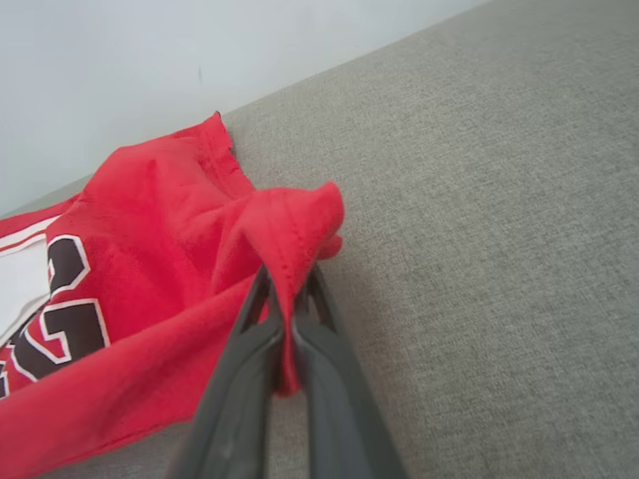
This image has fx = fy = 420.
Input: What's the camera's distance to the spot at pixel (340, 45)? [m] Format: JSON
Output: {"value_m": 0.491}
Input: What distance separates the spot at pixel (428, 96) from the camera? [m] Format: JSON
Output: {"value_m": 0.261}
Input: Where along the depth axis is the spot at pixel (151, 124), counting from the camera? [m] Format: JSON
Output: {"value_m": 0.534}
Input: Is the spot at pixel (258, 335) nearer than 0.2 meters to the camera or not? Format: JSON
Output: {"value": true}
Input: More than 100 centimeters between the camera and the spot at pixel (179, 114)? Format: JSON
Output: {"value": false}
